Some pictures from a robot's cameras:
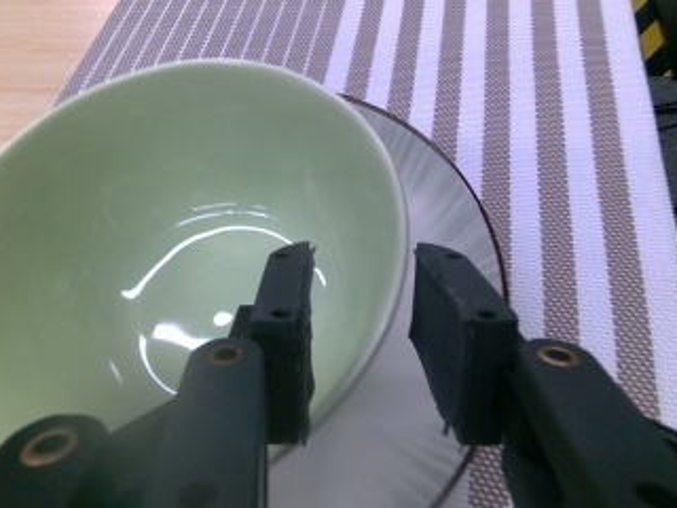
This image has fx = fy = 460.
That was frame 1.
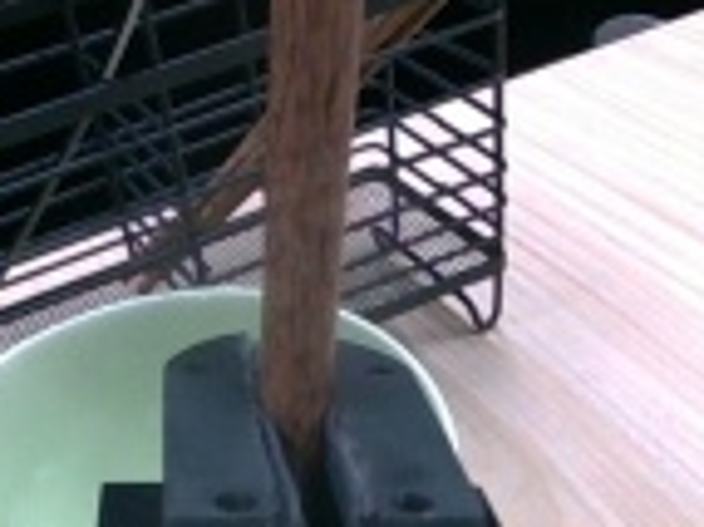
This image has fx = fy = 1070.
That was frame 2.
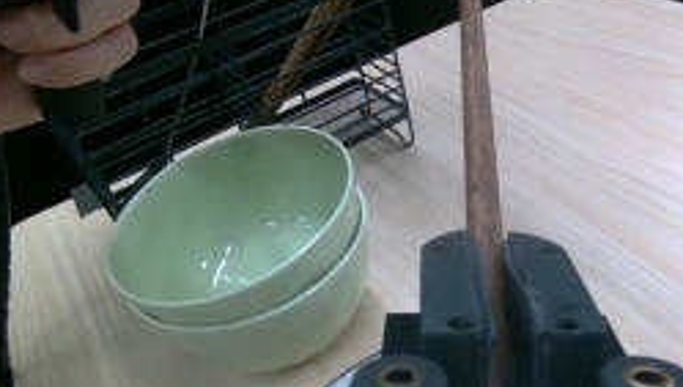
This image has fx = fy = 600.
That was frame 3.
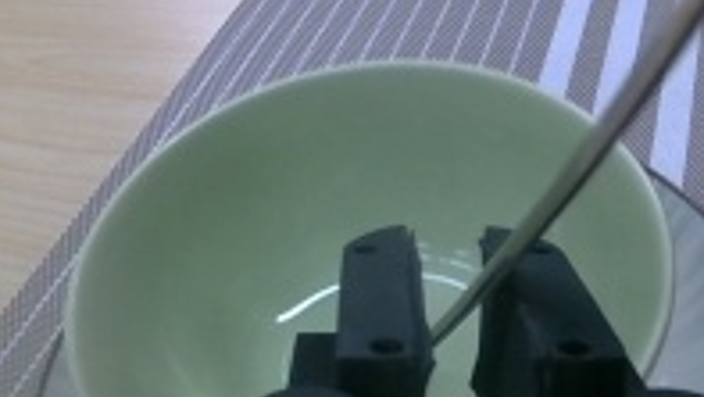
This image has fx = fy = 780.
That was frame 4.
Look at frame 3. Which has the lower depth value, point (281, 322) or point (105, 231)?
The nearer to the camera, of point (281, 322) and point (105, 231), is point (281, 322).

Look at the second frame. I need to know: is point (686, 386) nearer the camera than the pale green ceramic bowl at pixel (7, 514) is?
No.

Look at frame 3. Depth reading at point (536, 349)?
Measured from the camera, point (536, 349) is 2.9 inches away.

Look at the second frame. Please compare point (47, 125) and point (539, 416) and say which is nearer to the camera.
Comparing point (47, 125) with point (539, 416), the nearer to the camera is point (47, 125).

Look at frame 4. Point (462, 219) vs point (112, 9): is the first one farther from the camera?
No.

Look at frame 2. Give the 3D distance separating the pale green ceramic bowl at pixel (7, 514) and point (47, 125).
Straight-line distance, the pale green ceramic bowl at pixel (7, 514) to point (47, 125): 3.7 inches.

